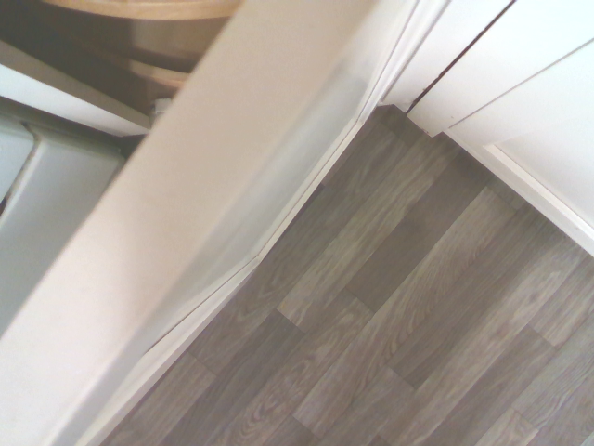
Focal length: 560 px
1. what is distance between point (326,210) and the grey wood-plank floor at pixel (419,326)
roughly 236mm
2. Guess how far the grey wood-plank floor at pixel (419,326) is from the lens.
roughly 894mm
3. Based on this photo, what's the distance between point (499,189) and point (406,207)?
roughly 145mm
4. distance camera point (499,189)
roughly 880mm
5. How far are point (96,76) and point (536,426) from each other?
roughly 843mm
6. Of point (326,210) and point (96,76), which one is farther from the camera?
point (326,210)
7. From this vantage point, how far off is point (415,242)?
roughly 888mm
